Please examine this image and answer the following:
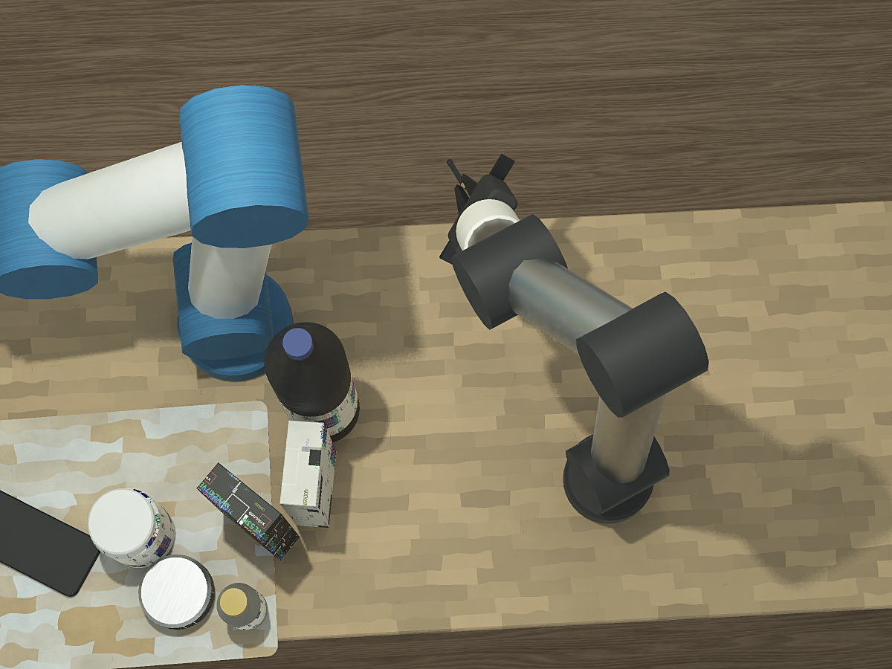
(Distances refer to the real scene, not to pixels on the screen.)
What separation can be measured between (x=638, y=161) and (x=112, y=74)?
103.2cm

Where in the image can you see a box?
(308, 474)

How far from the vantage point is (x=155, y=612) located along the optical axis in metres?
1.65

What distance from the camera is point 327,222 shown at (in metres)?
2.68

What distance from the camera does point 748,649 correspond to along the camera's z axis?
8.075 feet

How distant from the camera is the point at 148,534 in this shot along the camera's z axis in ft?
5.21

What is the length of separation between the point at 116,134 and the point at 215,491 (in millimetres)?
1375

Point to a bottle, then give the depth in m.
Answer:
(241, 606), 1.572 m

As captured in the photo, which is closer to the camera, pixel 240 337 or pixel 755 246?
pixel 240 337

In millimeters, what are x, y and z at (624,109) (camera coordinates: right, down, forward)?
(343, -434, 2735)

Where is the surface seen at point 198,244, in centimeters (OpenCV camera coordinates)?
(-24.9, -9.0, 143.0)

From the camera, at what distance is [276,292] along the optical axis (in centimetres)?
175.0

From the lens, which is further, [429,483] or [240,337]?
[429,483]

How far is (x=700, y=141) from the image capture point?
8.912ft

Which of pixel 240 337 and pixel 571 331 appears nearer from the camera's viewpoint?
pixel 571 331

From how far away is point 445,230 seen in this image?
71.18 inches

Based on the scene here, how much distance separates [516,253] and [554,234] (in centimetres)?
47.2

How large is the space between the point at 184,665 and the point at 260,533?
104.2 cm

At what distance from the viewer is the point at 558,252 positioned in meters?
1.34
